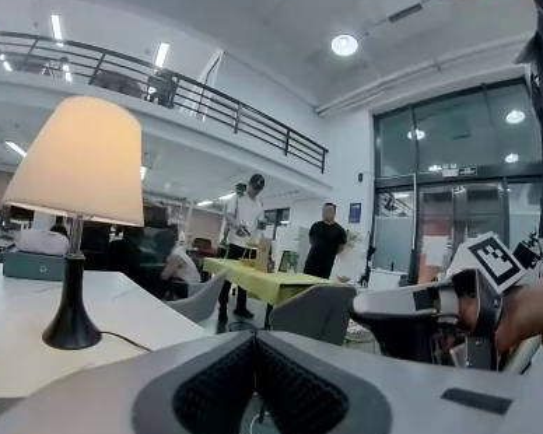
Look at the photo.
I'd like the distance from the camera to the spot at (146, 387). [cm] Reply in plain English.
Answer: Roughly 5.1cm.
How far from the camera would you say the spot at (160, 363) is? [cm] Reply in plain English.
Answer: I'd estimate 6.6cm.
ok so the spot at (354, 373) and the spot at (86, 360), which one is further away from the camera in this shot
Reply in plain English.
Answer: The spot at (86, 360), I'd say.
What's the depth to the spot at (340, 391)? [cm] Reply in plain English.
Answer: About 5.6cm from the camera.
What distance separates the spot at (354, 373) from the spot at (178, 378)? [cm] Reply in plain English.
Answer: That's roughly 6.4cm.
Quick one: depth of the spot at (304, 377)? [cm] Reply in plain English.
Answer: 7.0cm or so.
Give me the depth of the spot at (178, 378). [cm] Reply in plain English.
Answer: The depth is 5.8cm.
